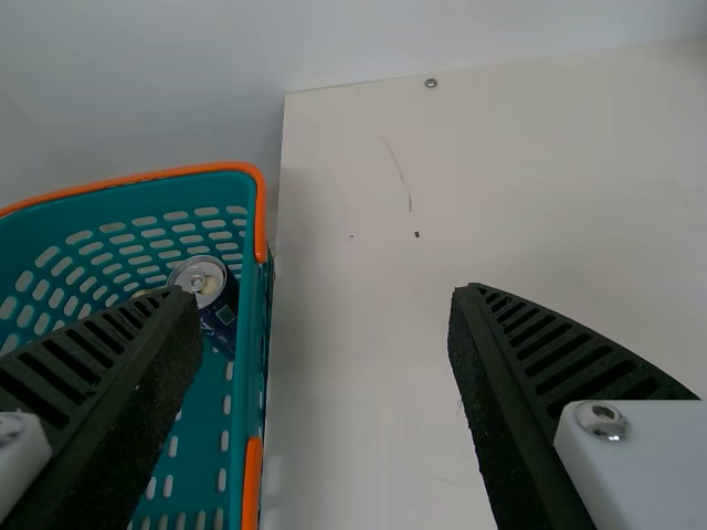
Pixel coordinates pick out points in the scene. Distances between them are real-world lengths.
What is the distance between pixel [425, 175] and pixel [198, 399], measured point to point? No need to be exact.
Roughly 35 cm.

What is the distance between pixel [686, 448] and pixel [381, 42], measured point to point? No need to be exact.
Roughly 48 cm.

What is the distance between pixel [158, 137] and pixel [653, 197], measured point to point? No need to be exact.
Roughly 56 cm.

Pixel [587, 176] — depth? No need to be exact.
Roughly 39 cm.

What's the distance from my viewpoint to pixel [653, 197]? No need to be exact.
Roughly 37 cm.

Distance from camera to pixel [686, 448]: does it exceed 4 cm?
Yes.

